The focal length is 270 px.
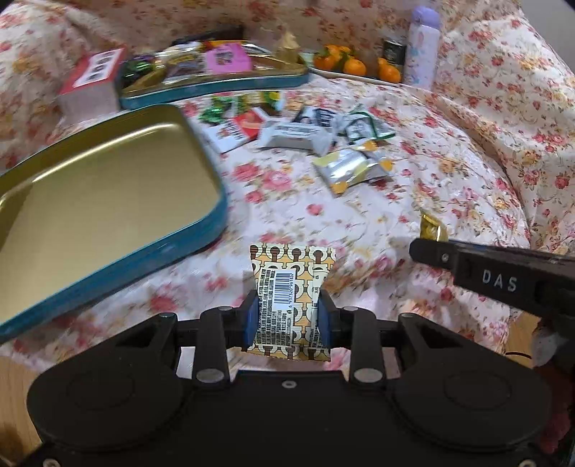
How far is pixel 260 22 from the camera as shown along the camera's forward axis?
40.5 centimetres

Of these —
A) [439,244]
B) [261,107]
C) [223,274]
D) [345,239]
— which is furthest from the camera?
[261,107]

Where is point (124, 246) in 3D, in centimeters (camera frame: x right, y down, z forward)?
(-14.6, 1.1, 20.2)

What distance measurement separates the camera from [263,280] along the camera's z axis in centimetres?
14.9

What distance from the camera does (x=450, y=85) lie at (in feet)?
1.351

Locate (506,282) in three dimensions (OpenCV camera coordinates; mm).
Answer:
(96, 22, 89)

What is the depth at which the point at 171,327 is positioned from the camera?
0.082 m

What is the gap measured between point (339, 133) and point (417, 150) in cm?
11.3

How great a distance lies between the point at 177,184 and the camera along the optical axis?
247mm

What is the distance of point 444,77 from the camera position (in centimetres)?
41.9

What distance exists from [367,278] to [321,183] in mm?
106

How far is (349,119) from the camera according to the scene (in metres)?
0.303

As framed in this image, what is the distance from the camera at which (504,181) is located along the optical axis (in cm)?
31.8

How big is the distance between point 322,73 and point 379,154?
8.90 inches

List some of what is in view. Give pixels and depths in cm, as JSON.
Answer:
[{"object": "patterned packet", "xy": [291, 287], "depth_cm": 14.6}]

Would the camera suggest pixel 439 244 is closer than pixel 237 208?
Yes

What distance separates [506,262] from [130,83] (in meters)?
0.468

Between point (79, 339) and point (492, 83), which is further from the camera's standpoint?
point (492, 83)
